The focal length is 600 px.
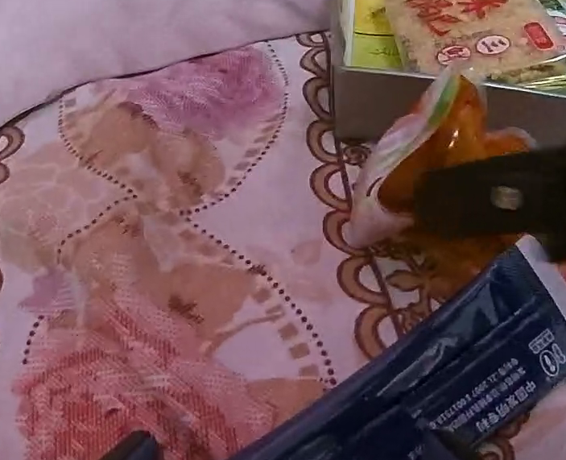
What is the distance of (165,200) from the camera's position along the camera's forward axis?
217mm

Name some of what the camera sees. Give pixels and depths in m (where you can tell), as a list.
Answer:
- tray (553, 117): 0.224 m
- orange packet (414, 155)
- dark blue snack packet (365, 428): 0.149 m
- floral bedspread (124, 267): 0.195 m
- rice cracker pack (478, 18): 0.265 m

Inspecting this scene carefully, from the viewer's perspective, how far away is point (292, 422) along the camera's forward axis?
154mm

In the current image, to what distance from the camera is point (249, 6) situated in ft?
1.05

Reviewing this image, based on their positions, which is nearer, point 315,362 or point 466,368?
point 466,368

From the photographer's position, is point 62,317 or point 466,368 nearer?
point 466,368

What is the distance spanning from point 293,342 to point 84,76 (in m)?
0.17

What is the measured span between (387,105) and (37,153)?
143 mm

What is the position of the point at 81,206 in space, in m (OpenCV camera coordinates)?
(-0.073, -0.010, 0.210)

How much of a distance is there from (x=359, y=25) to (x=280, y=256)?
0.16m

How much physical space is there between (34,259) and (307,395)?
4.16 inches

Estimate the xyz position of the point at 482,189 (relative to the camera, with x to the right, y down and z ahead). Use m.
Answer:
(0.039, -0.009, 0.115)

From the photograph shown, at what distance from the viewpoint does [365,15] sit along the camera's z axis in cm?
31.7

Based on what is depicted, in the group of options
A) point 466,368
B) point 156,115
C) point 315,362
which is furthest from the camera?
point 156,115

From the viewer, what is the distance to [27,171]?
0.22 metres

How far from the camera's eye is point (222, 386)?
0.563 feet

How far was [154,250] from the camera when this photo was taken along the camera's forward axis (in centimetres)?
20.1

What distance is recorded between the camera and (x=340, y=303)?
195 millimetres
